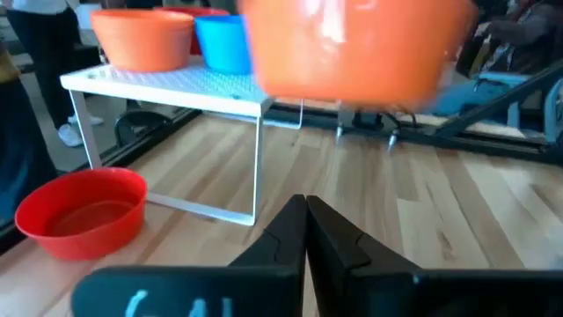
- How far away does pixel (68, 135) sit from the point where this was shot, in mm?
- Close to 2140 mm.
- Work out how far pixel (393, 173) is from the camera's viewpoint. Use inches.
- Roughly 19.1 in.
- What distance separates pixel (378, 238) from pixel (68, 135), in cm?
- Just about 252.3 cm.
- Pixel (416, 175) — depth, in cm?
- Somewhere near 48.2 cm.
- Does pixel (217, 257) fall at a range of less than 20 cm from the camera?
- no
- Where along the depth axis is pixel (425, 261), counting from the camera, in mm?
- Close to 322 mm.
